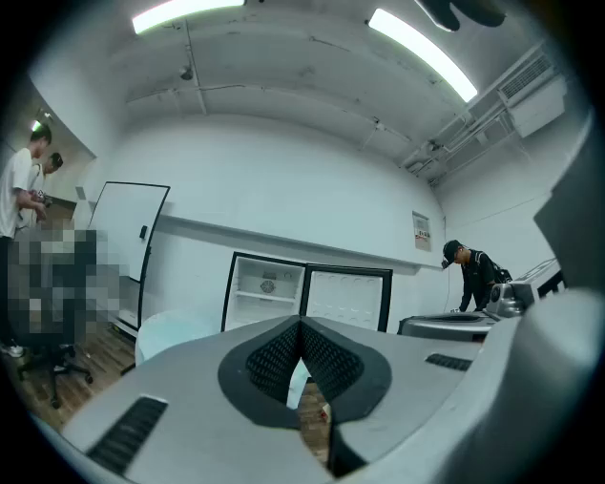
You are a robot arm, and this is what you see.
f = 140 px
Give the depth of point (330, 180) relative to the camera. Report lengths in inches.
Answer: 61.4 in, roughly.
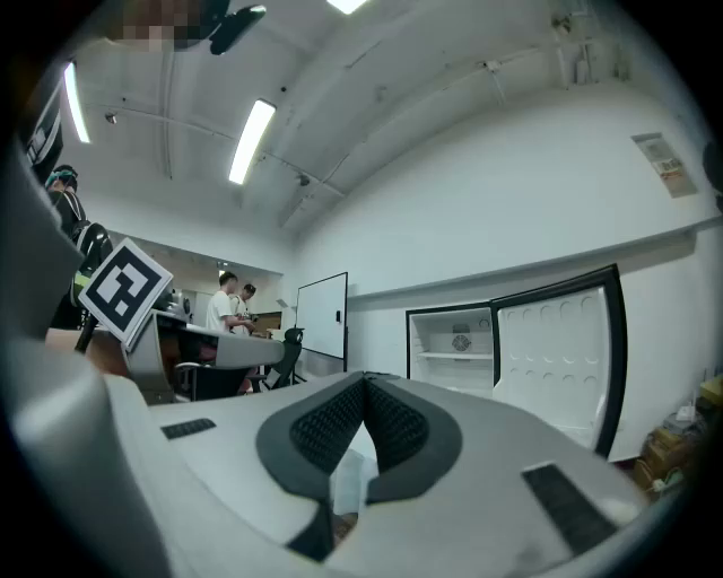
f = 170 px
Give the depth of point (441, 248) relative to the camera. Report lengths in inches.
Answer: 49.0 in, roughly.
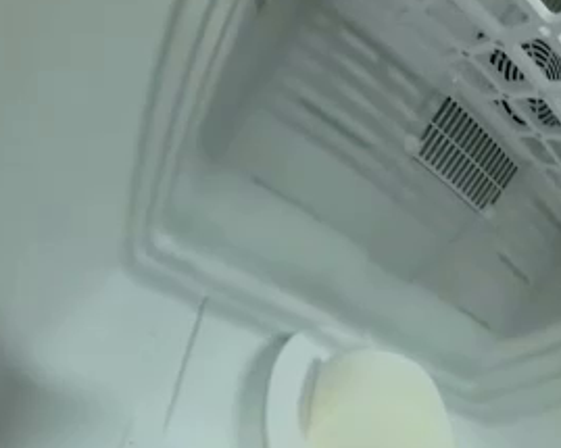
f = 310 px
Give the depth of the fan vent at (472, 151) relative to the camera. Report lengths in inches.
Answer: 8.7 in, roughly.
